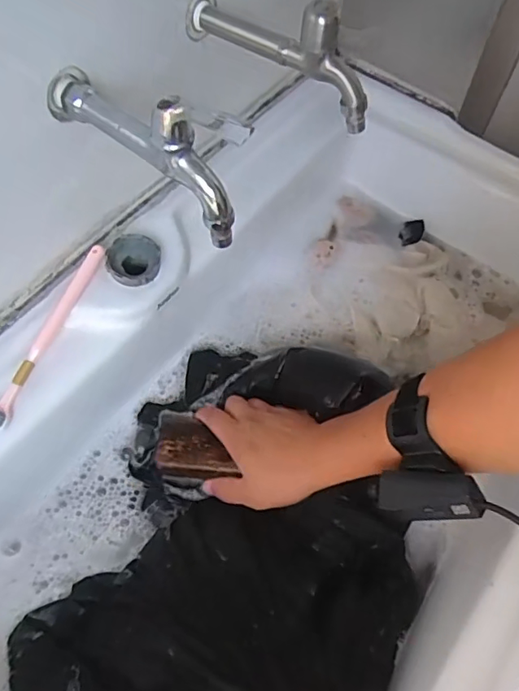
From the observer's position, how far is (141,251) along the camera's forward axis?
20.84 inches

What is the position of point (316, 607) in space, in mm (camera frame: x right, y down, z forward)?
(49, 224, 457)

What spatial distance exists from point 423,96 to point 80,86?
1.502 ft

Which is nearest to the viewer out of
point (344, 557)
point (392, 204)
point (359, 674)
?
point (359, 674)

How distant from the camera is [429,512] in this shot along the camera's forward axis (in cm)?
38.3

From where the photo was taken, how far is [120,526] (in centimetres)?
52.9

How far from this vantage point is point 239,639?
1.448 ft

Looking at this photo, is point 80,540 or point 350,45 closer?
point 80,540

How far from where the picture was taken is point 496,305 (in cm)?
67.6

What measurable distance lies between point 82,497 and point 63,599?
0.094 m

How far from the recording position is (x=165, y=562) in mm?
483

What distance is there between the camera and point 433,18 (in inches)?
39.78

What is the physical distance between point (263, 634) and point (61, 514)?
0.759 feet

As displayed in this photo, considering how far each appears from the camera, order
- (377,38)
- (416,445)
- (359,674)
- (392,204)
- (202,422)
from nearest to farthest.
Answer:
(416,445) < (359,674) < (202,422) < (392,204) < (377,38)

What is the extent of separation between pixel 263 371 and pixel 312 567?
0.669ft

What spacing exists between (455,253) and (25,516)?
60.4cm

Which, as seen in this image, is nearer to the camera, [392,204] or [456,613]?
[456,613]

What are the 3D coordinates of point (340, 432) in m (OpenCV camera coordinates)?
(0.069, 0.075, 0.458)

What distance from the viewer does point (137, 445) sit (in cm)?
57.1

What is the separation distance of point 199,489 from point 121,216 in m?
0.287

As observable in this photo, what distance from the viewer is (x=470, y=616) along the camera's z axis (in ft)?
1.357

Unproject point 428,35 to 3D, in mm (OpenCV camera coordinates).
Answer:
(330, -608, 1047)
